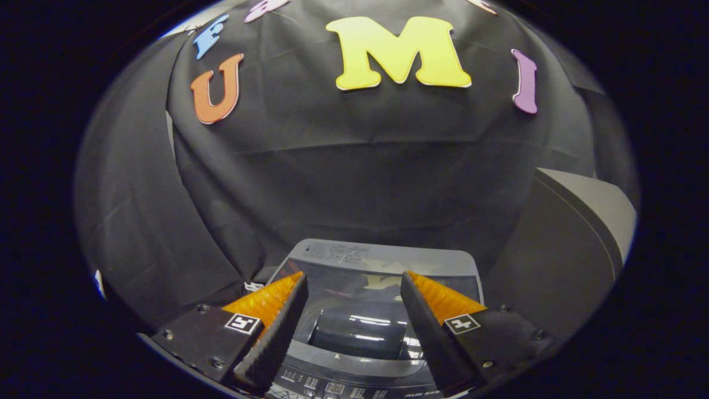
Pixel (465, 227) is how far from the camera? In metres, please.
0.614
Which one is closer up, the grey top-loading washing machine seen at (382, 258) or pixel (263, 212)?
grey top-loading washing machine seen at (382, 258)
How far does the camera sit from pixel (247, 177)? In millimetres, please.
663
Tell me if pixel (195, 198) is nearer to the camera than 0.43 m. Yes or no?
No.
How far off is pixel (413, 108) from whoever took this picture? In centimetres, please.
43.4
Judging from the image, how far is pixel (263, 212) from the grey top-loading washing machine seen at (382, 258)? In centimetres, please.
62.0
